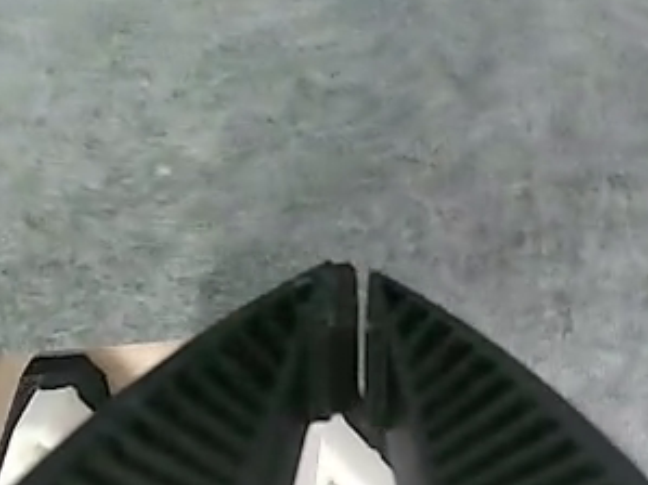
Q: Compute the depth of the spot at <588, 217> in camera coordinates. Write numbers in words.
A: Twenty-two centimetres.
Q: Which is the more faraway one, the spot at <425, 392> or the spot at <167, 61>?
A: The spot at <167, 61>.
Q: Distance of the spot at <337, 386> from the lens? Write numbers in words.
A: Thirteen centimetres.
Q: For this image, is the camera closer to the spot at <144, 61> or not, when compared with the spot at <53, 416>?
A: Yes.
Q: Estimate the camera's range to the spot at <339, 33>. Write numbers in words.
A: Twenty centimetres.
